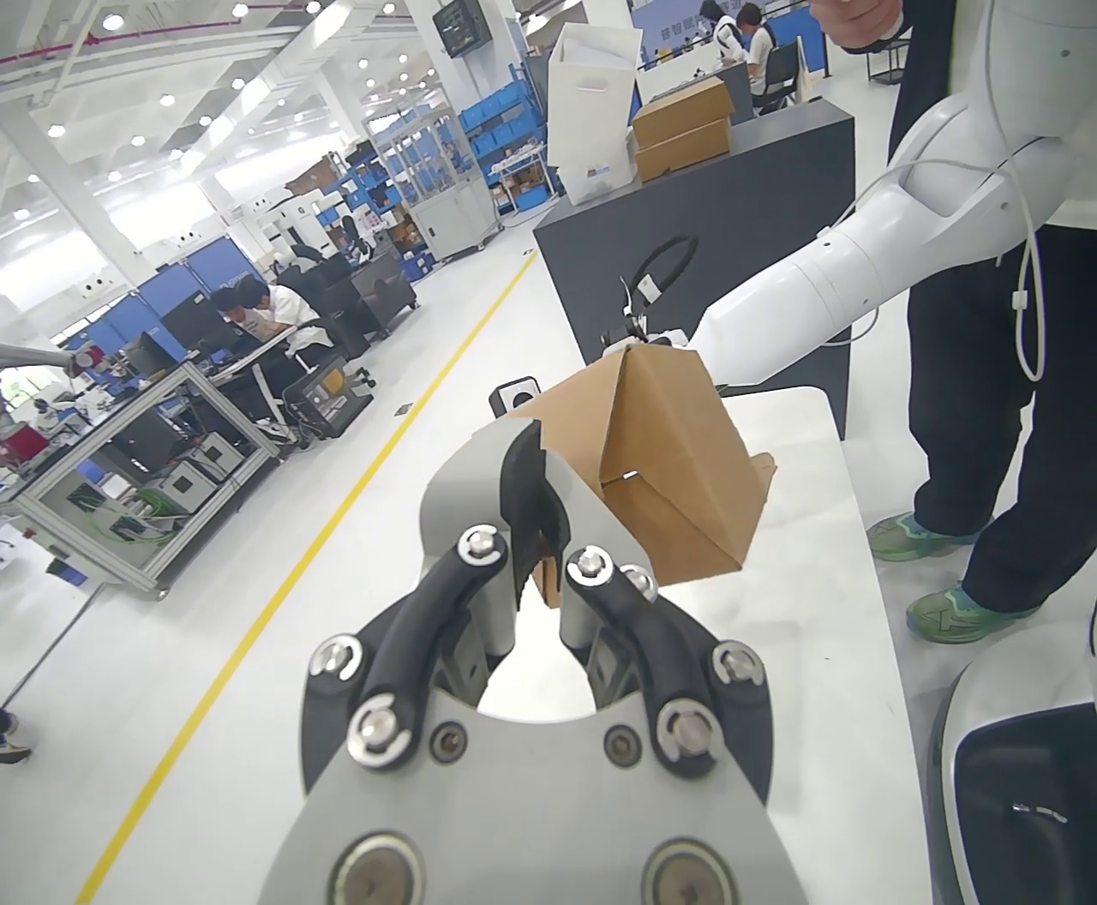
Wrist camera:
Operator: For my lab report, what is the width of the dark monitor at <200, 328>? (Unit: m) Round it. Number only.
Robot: 0.4
